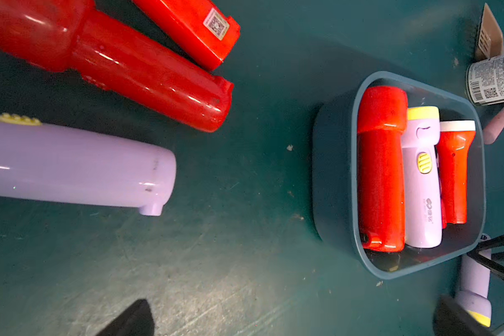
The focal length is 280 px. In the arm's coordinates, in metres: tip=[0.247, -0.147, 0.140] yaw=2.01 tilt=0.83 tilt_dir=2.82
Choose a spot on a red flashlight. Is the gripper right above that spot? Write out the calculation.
Red flashlight: at (42, 22)
Spot straight below the gripper: (183, 228)
Error right in the image ≈ -0.077 m
Error up in the image ≈ 0.101 m
Image right, in the arm's axes = (cos(yaw), sin(yaw)) = (cos(2.01), sin(2.01)) = (-0.425, 0.905)
Image up, in the arm's axes = (-sin(yaw), cos(yaw)) = (-0.905, -0.425)
Move = error right × image right + error up × image up = -0.077 × (-0.425, 0.905) + 0.101 × (-0.905, -0.425) = (-0.059, -0.113) m
Target = tip + move = (0.247, -0.147) + (-0.059, -0.113) = (0.188, -0.260) m
Distance to move = √((-0.059)² + (-0.113)²) = 0.127 m
Lined up (within 0.02 m)? 0.127 ≥ 0.02, so no
